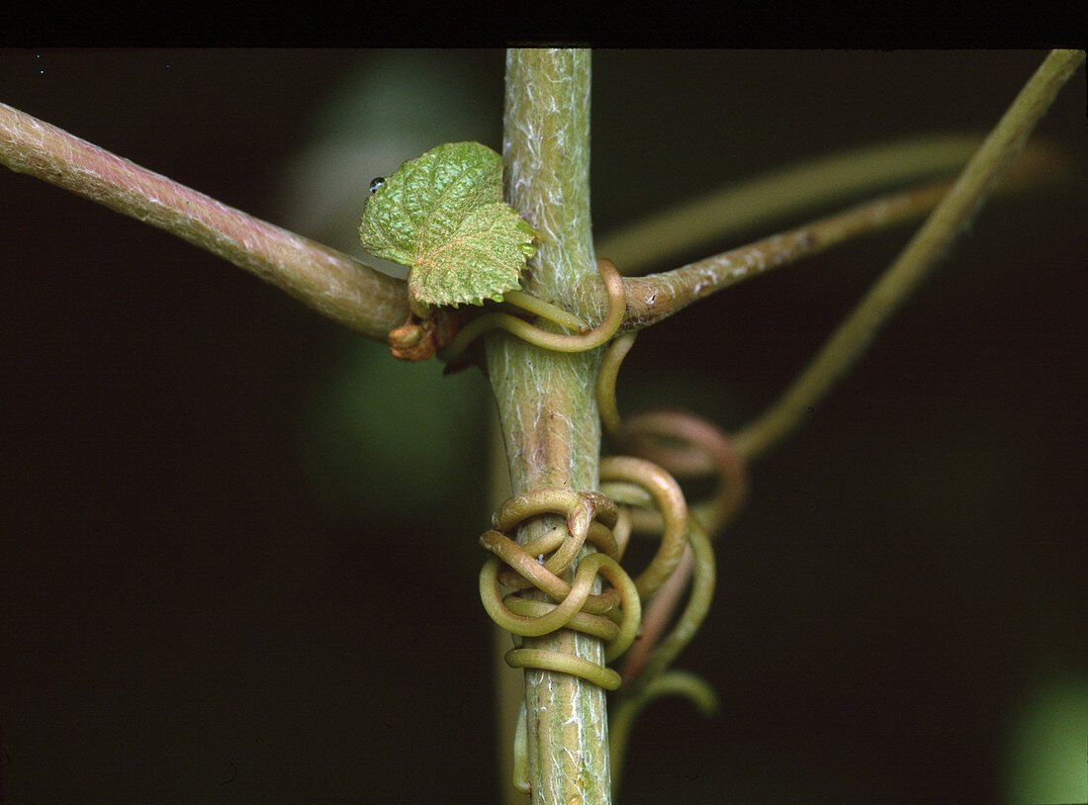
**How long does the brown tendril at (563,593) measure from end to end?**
1.5 cm

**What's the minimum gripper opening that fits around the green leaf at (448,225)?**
1.2 cm

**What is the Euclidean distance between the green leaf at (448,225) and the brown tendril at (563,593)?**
2.7 cm

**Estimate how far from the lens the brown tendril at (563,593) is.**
9.2 cm

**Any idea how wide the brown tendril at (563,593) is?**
1.0 cm

